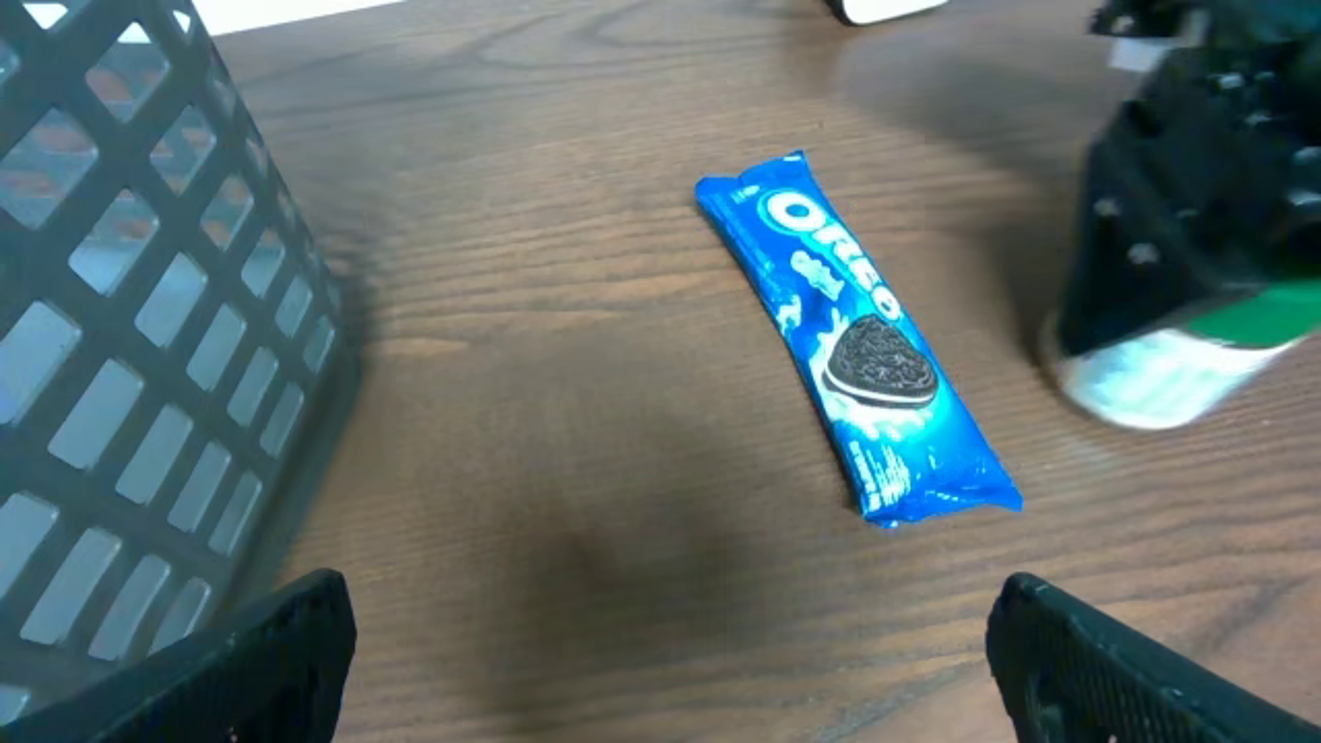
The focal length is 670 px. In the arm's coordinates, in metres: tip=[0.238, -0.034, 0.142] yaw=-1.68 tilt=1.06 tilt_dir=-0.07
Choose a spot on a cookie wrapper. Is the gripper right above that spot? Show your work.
Cookie wrapper: at (923, 471)
Spot straight below the gripper: (692, 738)
Gap right in the image ≈ 0.086 m
Gap up in the image ≈ 0.082 m
Image right, in the arm's axes = (cos(yaw), sin(yaw)) = (cos(-1.68), sin(-1.68)) = (-0.109, -0.994)
Image up, in the arm's axes = (-sin(yaw), cos(yaw)) = (0.994, -0.109)
Move = gap right · image right + gap up · image up = 0.086 · (-0.109, -0.994) + 0.082 · (0.994, -0.109) = (0.072, -0.094) m
Target = tip + move = (0.238, -0.034) + (0.072, -0.094) = (0.310, -0.128) m
Distance to move = √(0.072² + (-0.094)²) = 0.118 m
Lined up (within 0.02 m)? 0.118 ≥ 0.02, so no
